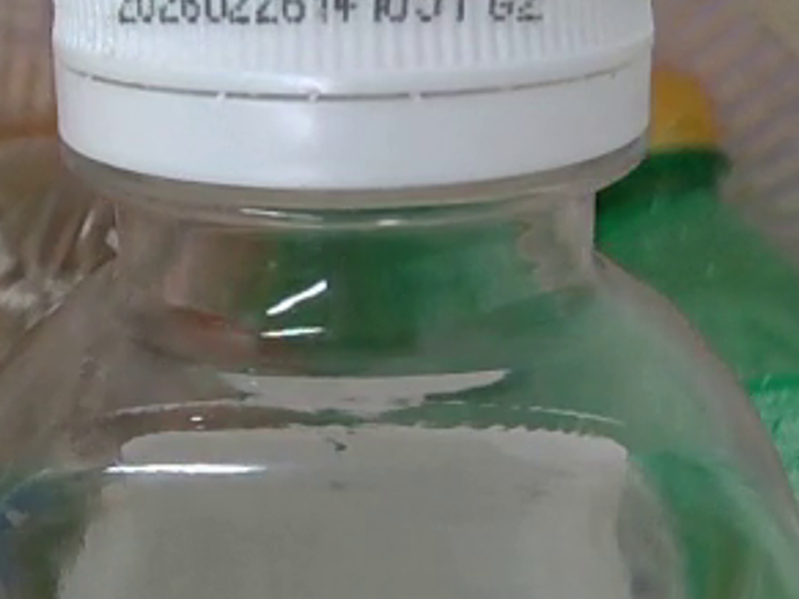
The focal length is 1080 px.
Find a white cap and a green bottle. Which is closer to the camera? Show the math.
White cap: at (339, 15), depth ~ 5.7 cm
Green bottle: at (789, 339), depth ~ 18.6 cm
Comparison: 5.7 < 18.6
Closer: white cap
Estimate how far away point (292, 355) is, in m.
0.072
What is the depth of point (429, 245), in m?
0.068
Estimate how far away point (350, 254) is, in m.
0.069
